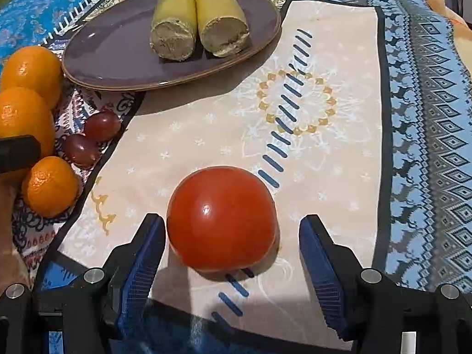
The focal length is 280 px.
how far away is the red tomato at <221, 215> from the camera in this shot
4.1 inches
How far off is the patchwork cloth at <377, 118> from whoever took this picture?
6.5 inches
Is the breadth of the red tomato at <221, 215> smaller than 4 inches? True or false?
True
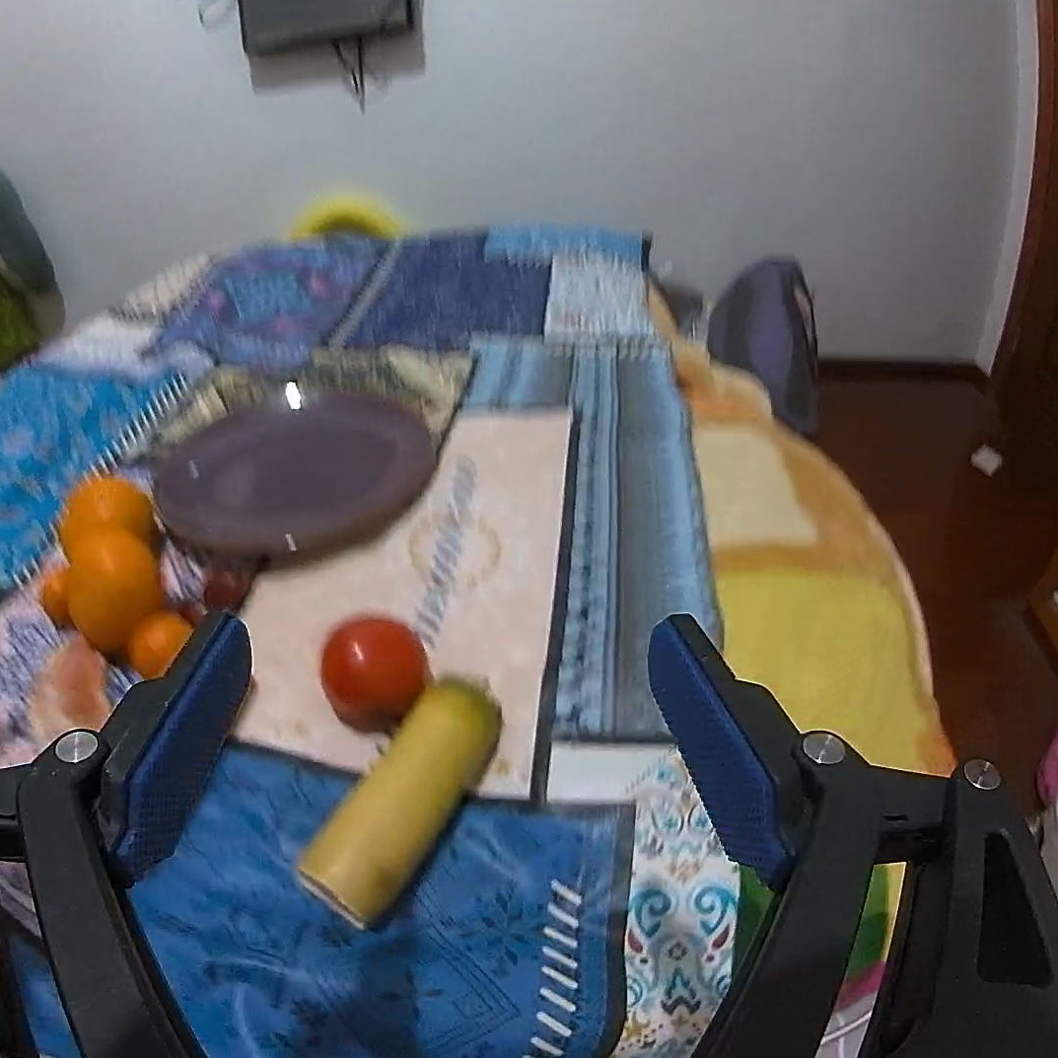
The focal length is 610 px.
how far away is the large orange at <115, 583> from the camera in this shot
10.5 inches
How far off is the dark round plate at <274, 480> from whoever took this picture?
15.7 inches
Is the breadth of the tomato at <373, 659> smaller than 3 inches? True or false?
True
